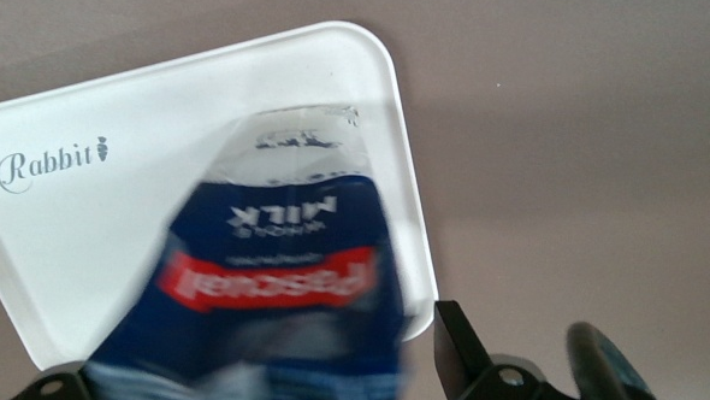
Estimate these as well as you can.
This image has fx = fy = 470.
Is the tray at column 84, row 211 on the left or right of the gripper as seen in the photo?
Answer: left
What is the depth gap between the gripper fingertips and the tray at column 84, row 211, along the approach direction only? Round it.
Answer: 14 cm
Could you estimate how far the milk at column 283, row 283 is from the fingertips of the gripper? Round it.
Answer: 3 cm
